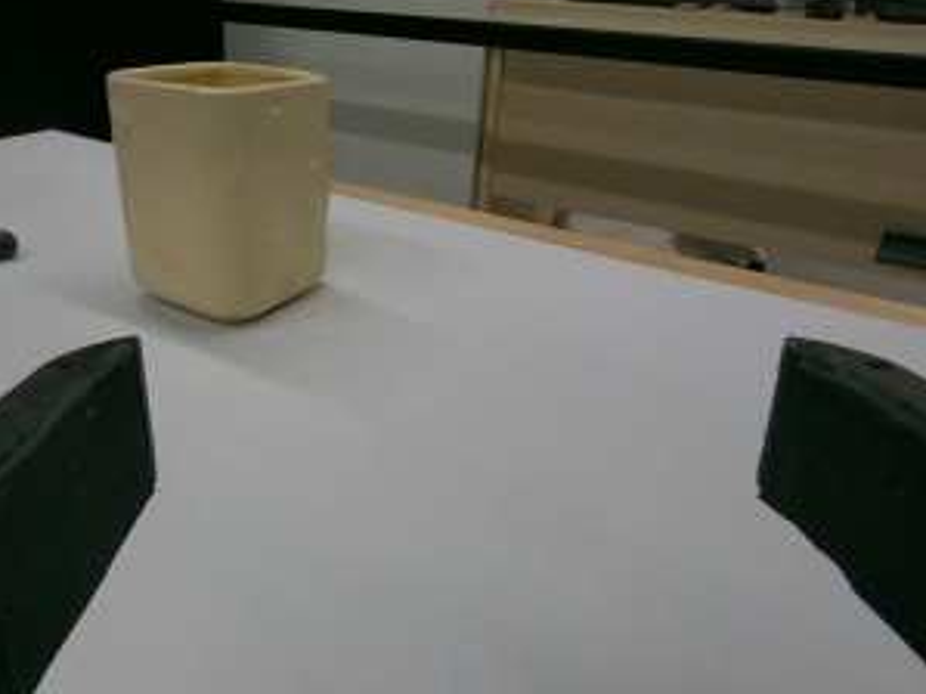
Input: Determine the physical width of the cup.
Output: 9.6 cm
